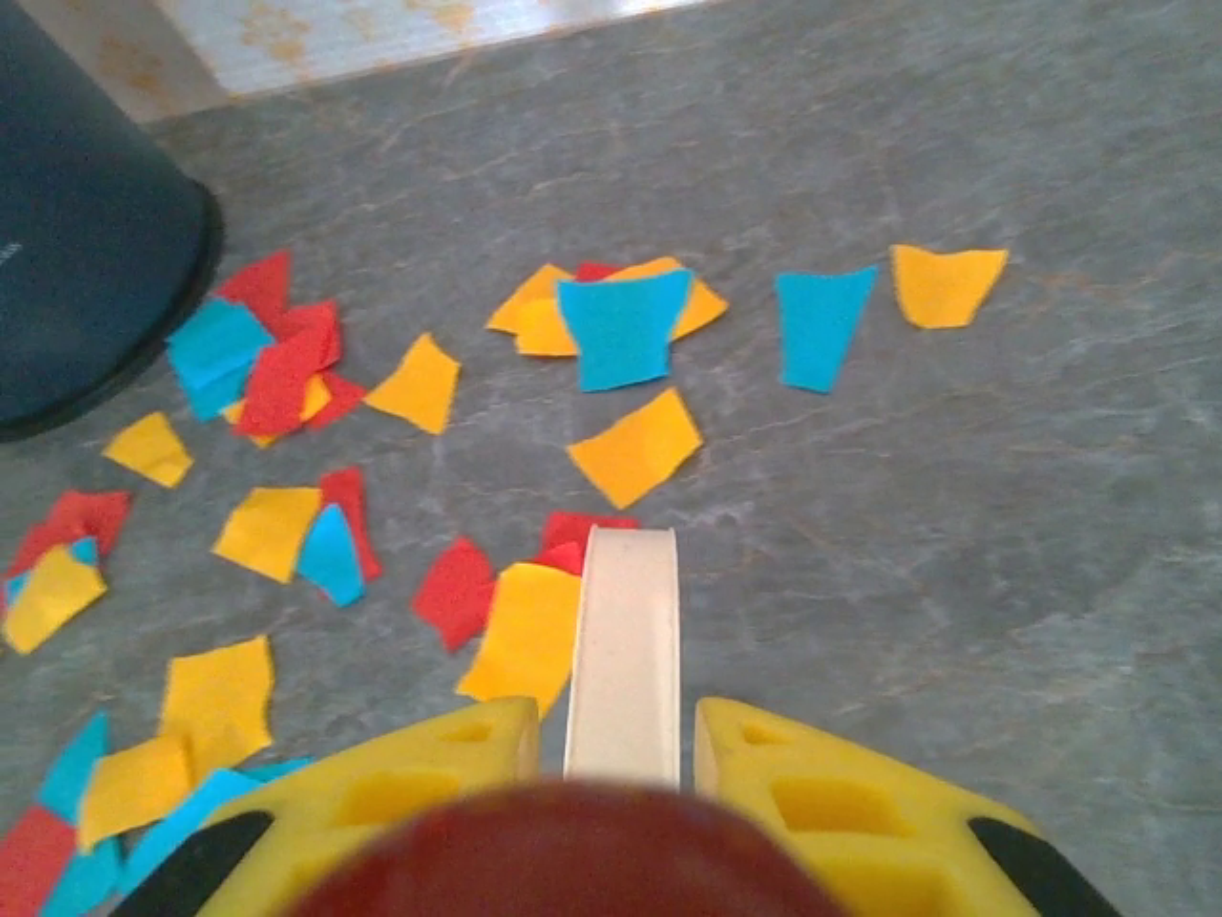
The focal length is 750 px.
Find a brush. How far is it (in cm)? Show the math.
Pixel: (631, 650)
Edges: (573, 658), (678, 658)
Size in the image = 678 - 573 = 105 px
True size: about 2.2 cm
Depth = focal length * true size / size in the image = 750 * 2.2 / 105 = 15.7 cm
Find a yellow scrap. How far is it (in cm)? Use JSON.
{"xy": [526, 631], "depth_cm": 31.7}
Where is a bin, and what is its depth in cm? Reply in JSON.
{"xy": [77, 249], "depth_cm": 41.5}
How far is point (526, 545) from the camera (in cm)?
33.8
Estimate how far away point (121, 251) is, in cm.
43.6
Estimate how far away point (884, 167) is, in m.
0.387
